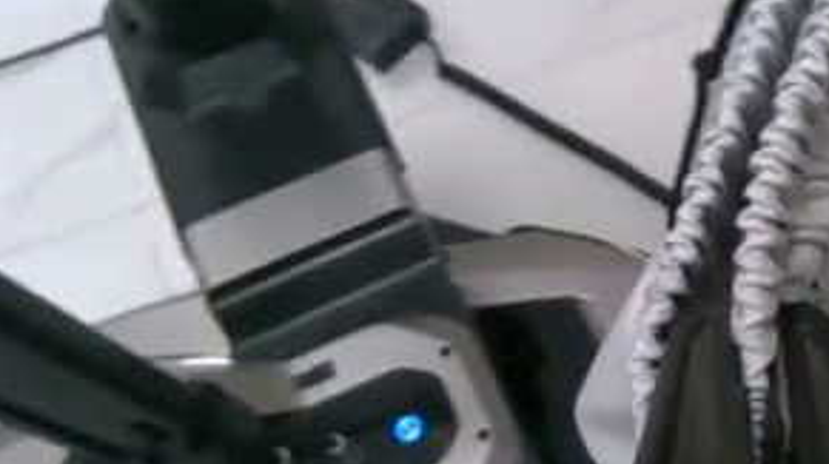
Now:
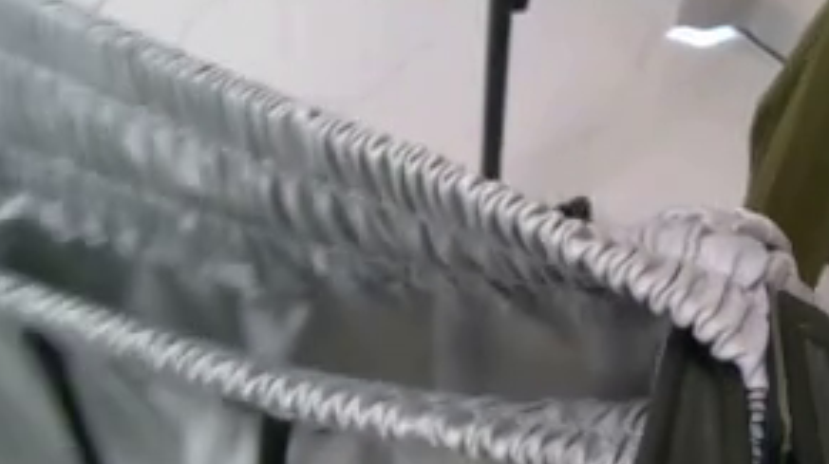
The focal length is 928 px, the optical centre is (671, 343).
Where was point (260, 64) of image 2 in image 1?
out of view
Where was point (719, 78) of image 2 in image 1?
out of view
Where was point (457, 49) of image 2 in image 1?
out of view
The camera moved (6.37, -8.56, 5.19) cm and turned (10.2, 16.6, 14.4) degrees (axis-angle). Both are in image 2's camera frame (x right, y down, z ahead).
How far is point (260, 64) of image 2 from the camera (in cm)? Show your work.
Same point in image 1: out of view, so can't triangulate
Depth by eye ≈ 145.1 cm
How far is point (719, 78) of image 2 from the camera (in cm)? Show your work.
Same point in image 1: out of view, so can't triangulate
Depth by eye ≈ 167.3 cm
